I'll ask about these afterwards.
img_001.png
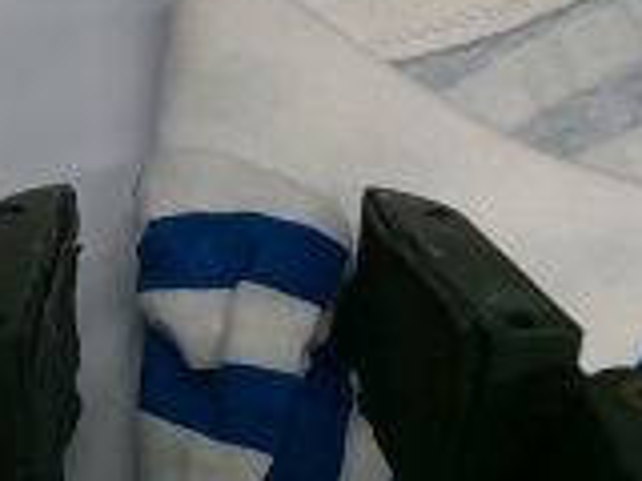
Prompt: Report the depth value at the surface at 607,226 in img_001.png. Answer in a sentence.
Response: The surface at 607,226 in img_001.png appears at a camera distance of 5.0 inches.

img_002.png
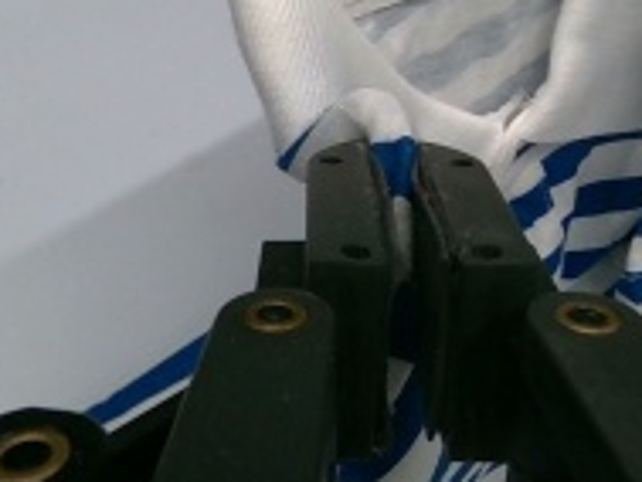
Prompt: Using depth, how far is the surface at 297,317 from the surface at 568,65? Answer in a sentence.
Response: distance from the surface at 297,317 to the surface at 568,65 is roughly 4.4 inches

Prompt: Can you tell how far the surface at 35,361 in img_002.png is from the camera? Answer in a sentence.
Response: The surface at 35,361 in img_002.png sits 8.0 inches from the camera.

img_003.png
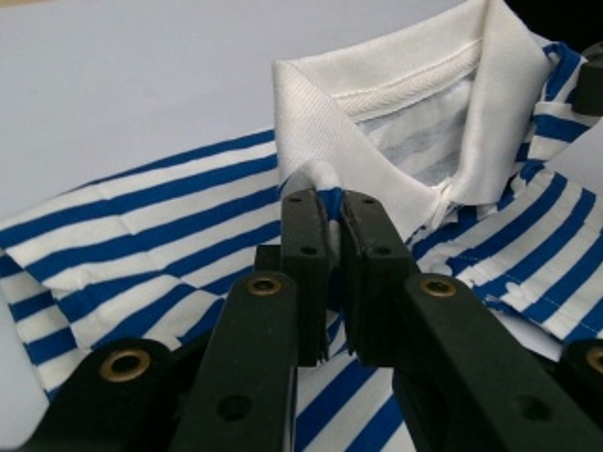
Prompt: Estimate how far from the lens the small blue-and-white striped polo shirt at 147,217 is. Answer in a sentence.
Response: The range from the camera to the small blue-and-white striped polo shirt at 147,217 is 7.0 inches.

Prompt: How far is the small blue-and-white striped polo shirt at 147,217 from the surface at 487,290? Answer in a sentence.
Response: The 3D distance between the small blue-and-white striped polo shirt at 147,217 and the surface at 487,290 comes to 6.2 inches.

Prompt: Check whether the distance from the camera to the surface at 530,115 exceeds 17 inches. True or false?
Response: False

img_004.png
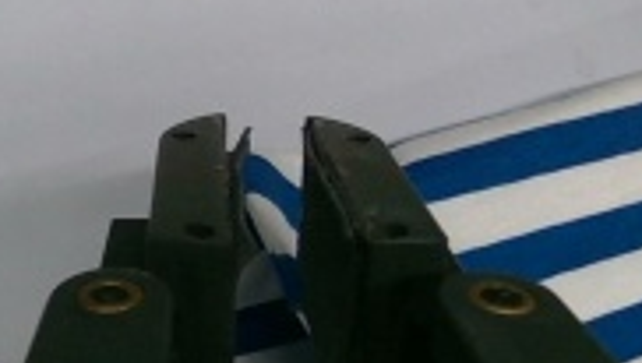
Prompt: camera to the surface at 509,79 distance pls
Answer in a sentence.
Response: The surface at 509,79 sits 7.1 inches from the camera.

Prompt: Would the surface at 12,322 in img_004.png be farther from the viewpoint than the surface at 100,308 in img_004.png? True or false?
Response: True

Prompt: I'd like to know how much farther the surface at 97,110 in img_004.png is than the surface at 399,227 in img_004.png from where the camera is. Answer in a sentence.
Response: The distance from the camera to the surface at 97,110 in img_004.png exceeds that to the surface at 399,227 in img_004.png by 2.6 inches.

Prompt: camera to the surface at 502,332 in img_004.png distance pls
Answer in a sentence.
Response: The camera is separated from the surface at 502,332 in img_004.png by 2.7 inches.

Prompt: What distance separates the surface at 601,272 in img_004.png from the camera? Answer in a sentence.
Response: The distance from the camera to the surface at 601,272 in img_004.png is 6.3 inches.

